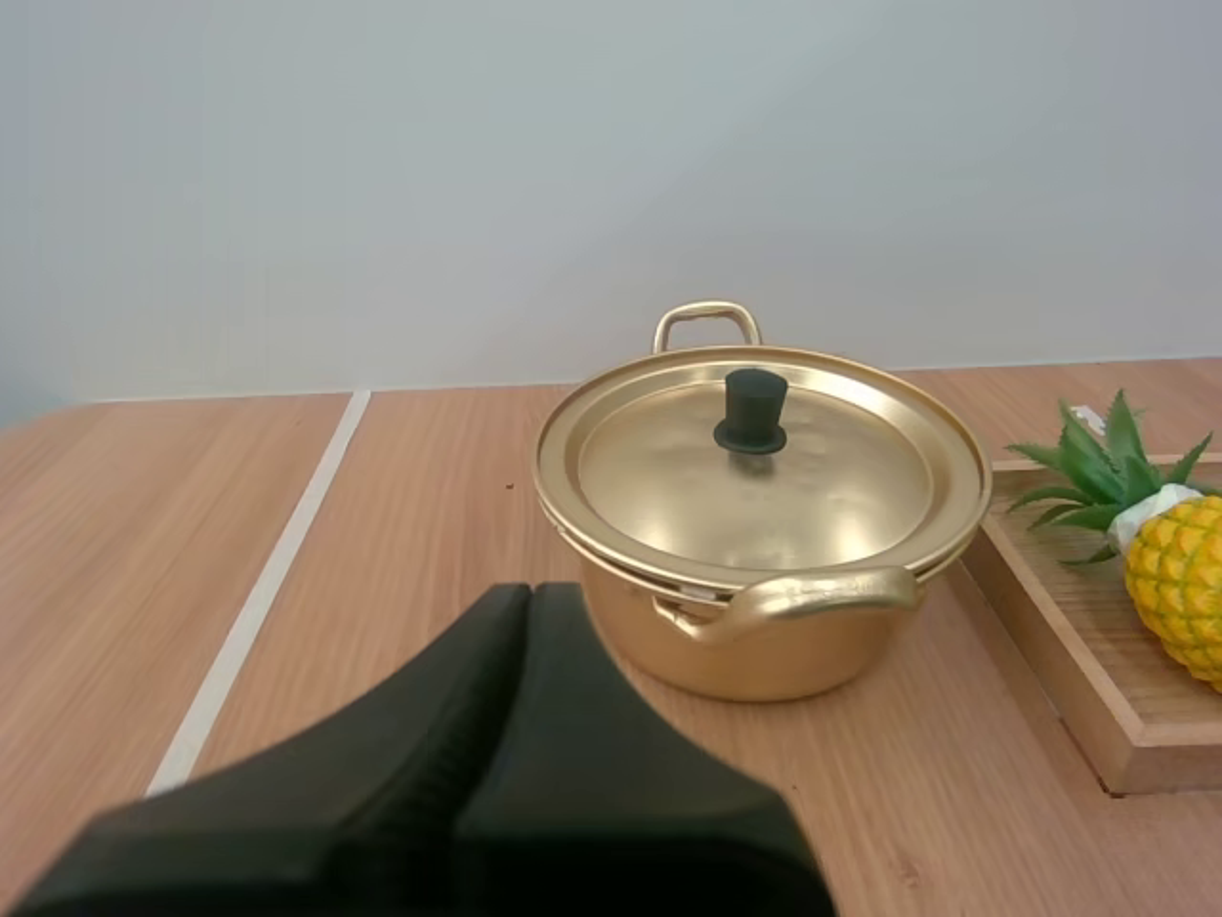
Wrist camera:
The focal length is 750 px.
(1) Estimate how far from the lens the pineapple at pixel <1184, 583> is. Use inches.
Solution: Depth: 9.8 in.
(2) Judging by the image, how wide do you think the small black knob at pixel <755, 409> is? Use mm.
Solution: 21 mm or so.
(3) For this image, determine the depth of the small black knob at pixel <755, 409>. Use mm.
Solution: The camera is 268 mm from the small black knob at pixel <755, 409>.
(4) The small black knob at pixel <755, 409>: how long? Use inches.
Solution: 1.3 in or so.
